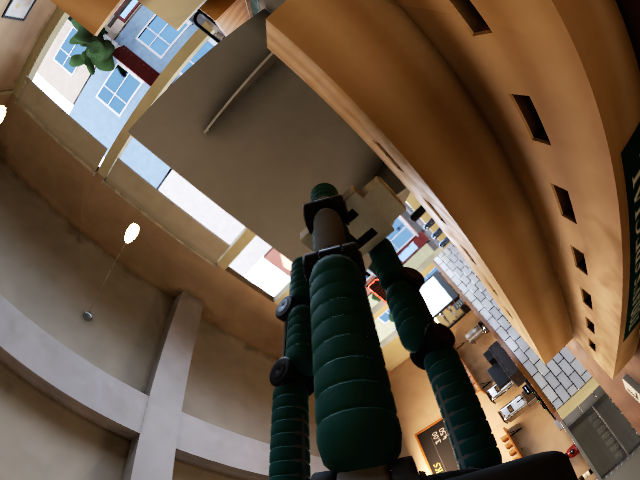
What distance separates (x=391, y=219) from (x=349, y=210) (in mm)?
26

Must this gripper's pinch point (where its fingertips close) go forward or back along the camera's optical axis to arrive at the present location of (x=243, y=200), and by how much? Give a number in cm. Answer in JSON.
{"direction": "forward", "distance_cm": 23.0}

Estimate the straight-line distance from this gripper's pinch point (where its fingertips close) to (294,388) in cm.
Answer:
8.4

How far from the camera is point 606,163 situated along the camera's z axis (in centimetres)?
7.4

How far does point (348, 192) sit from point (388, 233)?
1.37 inches

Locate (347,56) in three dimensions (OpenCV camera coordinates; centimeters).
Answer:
(1.2, -8.1, 11.8)

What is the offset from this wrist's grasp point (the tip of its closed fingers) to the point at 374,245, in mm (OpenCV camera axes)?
(22, -2, 6)

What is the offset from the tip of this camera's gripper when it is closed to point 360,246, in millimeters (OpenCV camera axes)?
(14, -1, 5)

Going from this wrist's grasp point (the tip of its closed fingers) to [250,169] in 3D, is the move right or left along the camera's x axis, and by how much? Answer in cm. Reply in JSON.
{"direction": "left", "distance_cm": 10.7}

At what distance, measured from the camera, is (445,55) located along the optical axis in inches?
4.65

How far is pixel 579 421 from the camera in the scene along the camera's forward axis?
240.3cm

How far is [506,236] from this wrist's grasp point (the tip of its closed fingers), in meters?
0.11

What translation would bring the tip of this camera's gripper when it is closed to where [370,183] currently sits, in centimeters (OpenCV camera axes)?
(1.8, -3.7, -0.7)

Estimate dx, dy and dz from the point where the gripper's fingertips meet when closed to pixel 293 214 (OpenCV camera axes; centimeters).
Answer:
(-4.9, -4.2, 26.7)

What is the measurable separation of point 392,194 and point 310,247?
56 millimetres

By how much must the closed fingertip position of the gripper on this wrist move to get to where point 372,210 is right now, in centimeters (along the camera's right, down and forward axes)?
(1.9, -2.2, -0.7)

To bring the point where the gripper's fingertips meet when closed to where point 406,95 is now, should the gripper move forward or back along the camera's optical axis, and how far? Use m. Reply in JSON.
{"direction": "back", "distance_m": 0.046}

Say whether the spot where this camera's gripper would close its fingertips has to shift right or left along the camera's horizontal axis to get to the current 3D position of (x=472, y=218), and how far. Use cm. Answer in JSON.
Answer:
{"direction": "right", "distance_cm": 8.0}

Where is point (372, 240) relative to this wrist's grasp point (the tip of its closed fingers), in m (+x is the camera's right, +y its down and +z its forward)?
(0.021, -0.005, 0.004)

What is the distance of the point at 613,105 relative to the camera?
0.06m
